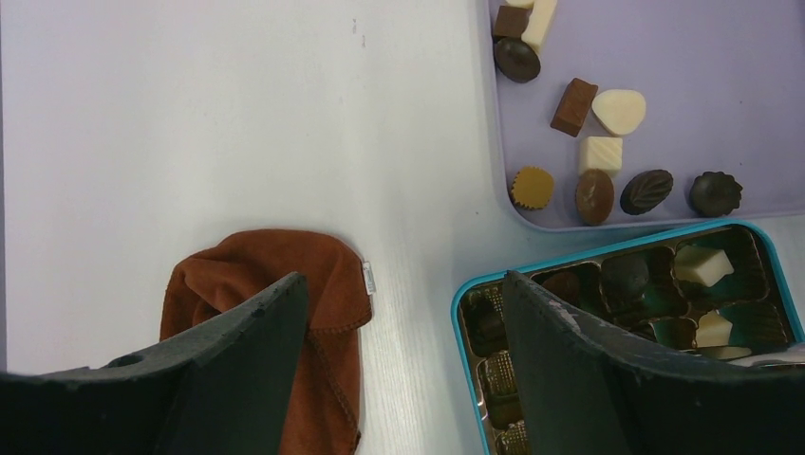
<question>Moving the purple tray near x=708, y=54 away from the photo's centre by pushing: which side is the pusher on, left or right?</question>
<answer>left</answer>
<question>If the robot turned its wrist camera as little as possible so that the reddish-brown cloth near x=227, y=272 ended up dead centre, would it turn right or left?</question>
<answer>left</answer>
